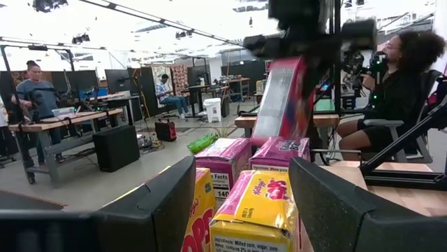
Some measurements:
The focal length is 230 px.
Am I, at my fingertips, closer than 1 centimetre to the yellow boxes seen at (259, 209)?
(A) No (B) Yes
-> A
